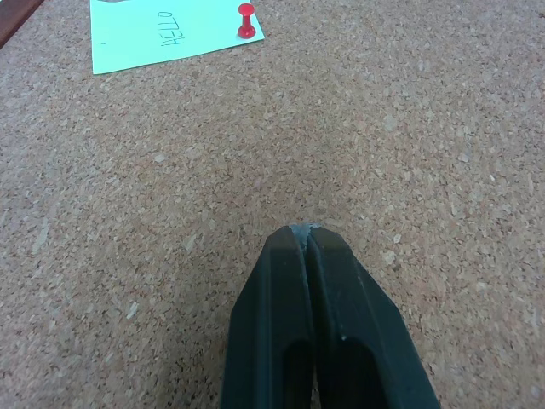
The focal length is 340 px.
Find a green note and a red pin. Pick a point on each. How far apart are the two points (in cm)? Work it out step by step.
Green note: at (163, 38), depth ≈ 15.4 cm
Red pin: at (248, 20), depth ≈ 14.4 cm
Offset in the image plane ≈ 4.0 cm
Depth offset = 15.4 - 14.4 = 1.0 cm
Total distance = √(offset in the image plane² + depth offset²) = √(4.0² + 1.0²) = 4.1 cm
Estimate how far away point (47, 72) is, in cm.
14.6
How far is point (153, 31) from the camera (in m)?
0.16
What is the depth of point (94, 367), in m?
0.09
